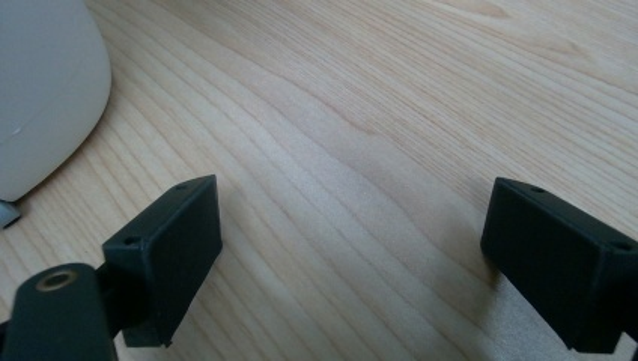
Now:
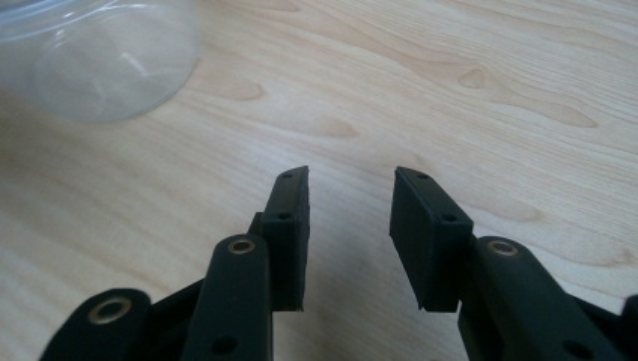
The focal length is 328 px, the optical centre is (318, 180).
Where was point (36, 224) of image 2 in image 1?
[203, 30]
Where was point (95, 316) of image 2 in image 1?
on the gripper
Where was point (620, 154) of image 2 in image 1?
out of view
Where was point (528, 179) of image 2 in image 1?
out of view
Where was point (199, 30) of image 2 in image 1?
out of view
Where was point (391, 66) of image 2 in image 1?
out of view
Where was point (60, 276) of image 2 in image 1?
[221, 69]
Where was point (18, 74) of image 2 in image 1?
out of view
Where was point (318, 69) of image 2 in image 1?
out of view
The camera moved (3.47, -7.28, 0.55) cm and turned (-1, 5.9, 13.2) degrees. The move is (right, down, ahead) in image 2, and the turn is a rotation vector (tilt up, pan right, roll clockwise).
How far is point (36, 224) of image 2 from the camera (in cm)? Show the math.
In image 1: (203, 30)
Lens distortion: small
Without the rotation = (203, 30) rotated by (1, -5.9, -13.2) degrees = (128, 52)
Parallax in y = 52 - 224 = -172 px
Pixels from centre = 52 - 180 = -128 px
Depth = (focal length * move down - pixels from centre * move ahead) / parallax = (328 * (-7.28) - (-128) * 0.55) / (-172) = (-2387.84 - (-70.4)) / (-172) = -2317.44 / (-172) = 13.5 cm
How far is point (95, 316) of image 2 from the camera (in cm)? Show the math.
In image 1: it moves with the camera, so can't triangulate
Depth by eye ≈ 5.4 cm
